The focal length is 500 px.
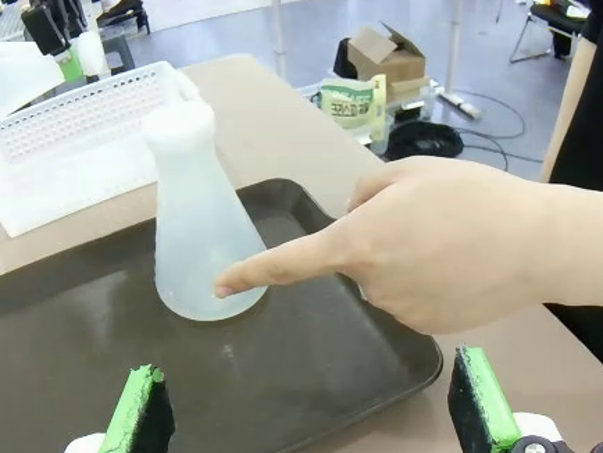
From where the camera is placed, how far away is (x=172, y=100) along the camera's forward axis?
0.725 m

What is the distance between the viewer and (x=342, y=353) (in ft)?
1.282

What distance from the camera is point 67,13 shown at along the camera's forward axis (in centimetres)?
51.3

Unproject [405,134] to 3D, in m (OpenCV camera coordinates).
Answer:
(0.459, -0.413, 2.191)

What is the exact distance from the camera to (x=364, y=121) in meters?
2.066

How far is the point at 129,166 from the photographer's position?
567mm

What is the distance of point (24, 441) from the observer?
0.334 metres

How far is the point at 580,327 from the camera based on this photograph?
1.417ft

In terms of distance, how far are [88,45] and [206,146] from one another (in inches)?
10.97

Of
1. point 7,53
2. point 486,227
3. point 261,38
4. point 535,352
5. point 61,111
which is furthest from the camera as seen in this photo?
point 261,38

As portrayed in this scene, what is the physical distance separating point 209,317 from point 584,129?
371 mm

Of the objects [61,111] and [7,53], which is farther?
[61,111]

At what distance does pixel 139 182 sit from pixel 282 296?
26.0 cm

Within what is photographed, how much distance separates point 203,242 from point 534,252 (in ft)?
0.805

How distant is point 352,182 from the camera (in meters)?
0.574

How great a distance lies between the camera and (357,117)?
2054 mm

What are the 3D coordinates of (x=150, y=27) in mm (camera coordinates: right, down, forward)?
(-1272, -1703, 3937)

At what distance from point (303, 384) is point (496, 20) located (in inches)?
162.10

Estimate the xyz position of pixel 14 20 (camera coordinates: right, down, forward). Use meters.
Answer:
(-1.357, -0.999, 1.994)

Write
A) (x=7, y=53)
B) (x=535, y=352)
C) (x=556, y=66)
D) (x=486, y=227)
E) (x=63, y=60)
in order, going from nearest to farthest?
1. (x=486, y=227)
2. (x=535, y=352)
3. (x=7, y=53)
4. (x=63, y=60)
5. (x=556, y=66)

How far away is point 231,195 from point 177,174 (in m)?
0.053

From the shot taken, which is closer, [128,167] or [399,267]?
[399,267]

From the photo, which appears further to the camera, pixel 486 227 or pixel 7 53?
pixel 7 53
